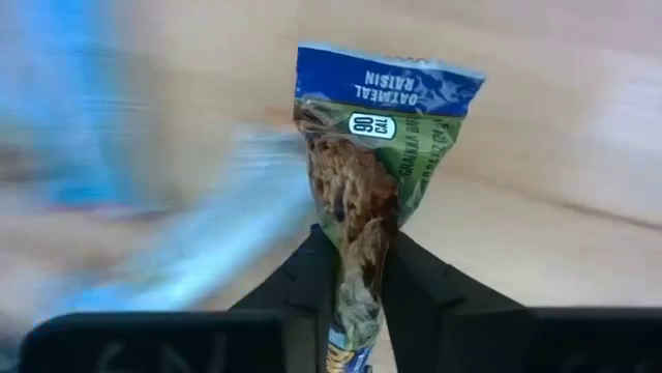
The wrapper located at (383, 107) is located 46 mm from the end effector's fingertips.
